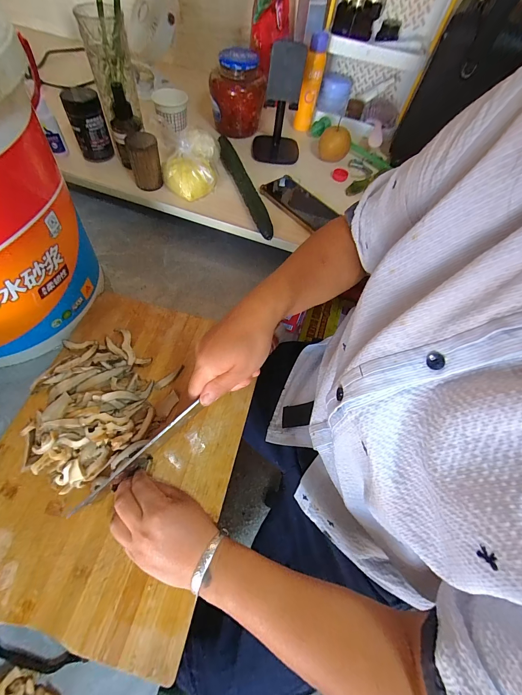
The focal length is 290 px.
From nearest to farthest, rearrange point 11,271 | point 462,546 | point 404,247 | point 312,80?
point 462,546 → point 404,247 → point 11,271 → point 312,80

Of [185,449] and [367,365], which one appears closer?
[367,365]

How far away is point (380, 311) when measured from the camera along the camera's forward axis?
25.0cm

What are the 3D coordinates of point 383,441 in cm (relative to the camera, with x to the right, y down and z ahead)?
(9.0, 7.0, 22.4)

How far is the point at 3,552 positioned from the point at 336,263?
483mm

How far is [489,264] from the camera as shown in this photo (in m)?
0.176

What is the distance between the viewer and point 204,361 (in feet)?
0.915

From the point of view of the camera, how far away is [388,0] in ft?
2.060

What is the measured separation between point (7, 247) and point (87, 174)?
367mm

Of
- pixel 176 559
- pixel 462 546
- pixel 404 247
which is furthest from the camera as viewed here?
pixel 176 559

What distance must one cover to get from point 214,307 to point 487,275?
1.296 feet

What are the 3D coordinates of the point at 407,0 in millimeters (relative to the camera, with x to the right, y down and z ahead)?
(322, -768, 631)

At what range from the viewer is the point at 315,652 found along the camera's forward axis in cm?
24.5

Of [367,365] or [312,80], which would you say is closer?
[367,365]

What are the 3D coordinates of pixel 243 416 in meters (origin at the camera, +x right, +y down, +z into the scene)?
(-0.026, 0.094, 0.405)

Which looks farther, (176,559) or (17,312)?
(17,312)

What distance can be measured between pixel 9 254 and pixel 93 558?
34.3 centimetres

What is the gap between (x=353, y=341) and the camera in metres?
0.267

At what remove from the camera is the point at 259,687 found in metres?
0.396

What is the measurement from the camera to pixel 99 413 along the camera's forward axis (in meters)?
0.354

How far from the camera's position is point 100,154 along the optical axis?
58.3 cm

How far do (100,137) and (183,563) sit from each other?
0.723 m

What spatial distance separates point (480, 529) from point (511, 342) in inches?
4.10
